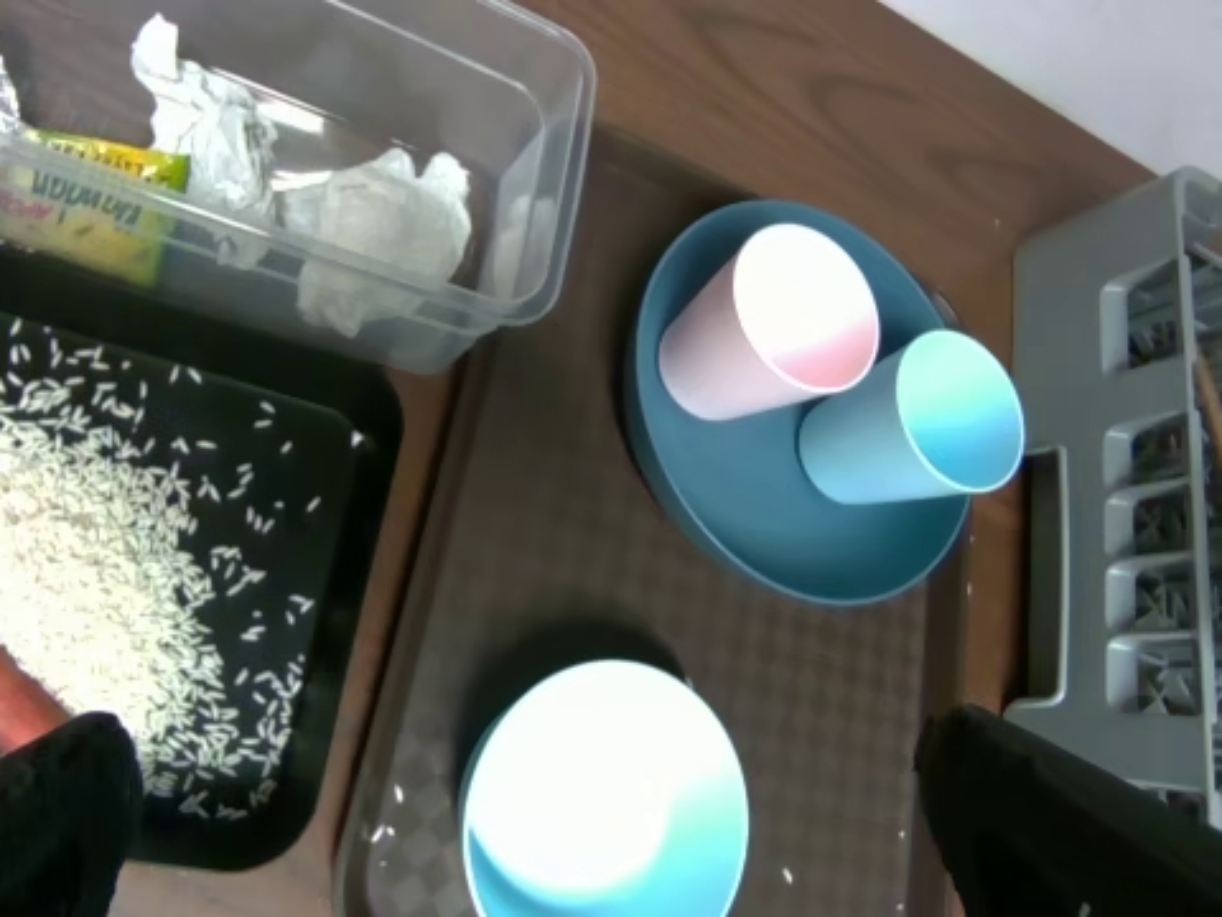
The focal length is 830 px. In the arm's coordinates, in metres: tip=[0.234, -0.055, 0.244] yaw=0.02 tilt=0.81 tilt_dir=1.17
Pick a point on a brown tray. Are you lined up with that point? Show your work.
Brown tray: at (563, 576)
Where the gripper would land if lowered vertically: (264, 702)
Offset right in the image: about 0.127 m
Offset up in the image: about 0.055 m
Image right, in the arm's axes = (cos(yaw), sin(yaw)) = (cos(0.02), sin(0.02)) = (1.000, 0.020)
Image up, in the arm's axes = (-sin(yaw), cos(yaw)) = (-0.020, 1.000)
Move = offset right * image right + offset up * image up = 0.127 * (1.000, 0.020) + 0.055 * (-0.020, 1.000) = (0.126, 0.058) m
New position = tip + move = (0.234, -0.055) + (0.126, 0.058) = (0.360, 0.003) m
Distance to move = sqrt(0.126^2 + 0.058^2) = 0.139 m
Lined up (within 0.02 m)? 0.139 >= 0.02, so no
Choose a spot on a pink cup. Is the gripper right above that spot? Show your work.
Pink cup: at (767, 345)
Where the gripper would land if lowered vertically: (264, 702)
Offset right in the image: about 0.189 m
Offset up in the image: about 0.150 m
Image right, in the arm's axes = (cos(yaw), sin(yaw)) = (cos(0.02), sin(0.02)) = (1.000, 0.020)
Image up, in the arm's axes = (-sin(yaw), cos(yaw)) = (-0.020, 1.000)
Move = offset right * image right + offset up * image up = 0.189 * (1.000, 0.020) + 0.150 * (-0.020, 1.000) = (0.186, 0.154) m
New position = tip + move = (0.234, -0.055) + (0.186, 0.154) = (0.420, 0.099) m
Distance to move = sqrt(0.186^2 + 0.154^2) = 0.241 m
Lined up (within 0.02 m)? 0.241 >= 0.02, so no
